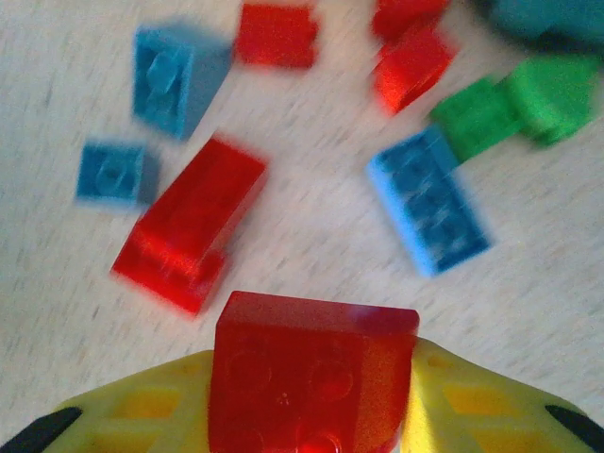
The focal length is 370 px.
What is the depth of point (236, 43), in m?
0.190
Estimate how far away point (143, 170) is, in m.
0.182
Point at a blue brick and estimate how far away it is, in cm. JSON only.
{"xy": [411, 174], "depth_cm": 17.4}
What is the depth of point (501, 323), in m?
0.189
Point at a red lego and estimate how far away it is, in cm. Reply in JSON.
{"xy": [277, 35], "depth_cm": 18.9}
